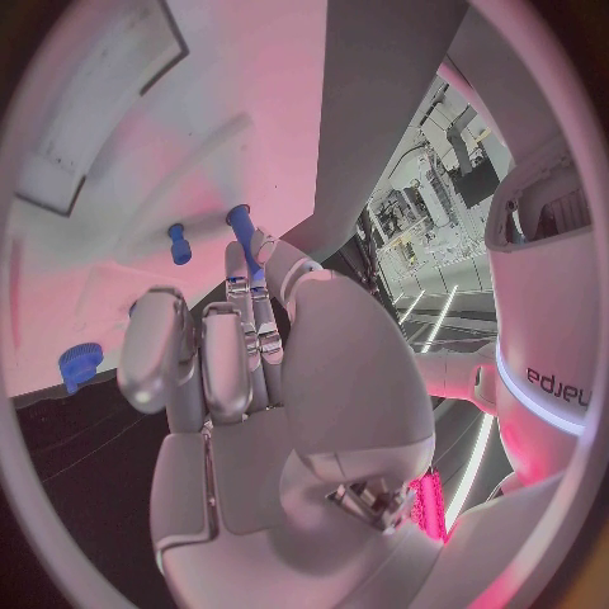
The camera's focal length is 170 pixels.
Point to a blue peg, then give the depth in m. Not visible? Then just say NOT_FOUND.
column 244, row 231, 0.119 metres
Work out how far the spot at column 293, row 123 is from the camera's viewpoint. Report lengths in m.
0.089 metres.
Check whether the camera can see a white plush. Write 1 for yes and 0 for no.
0
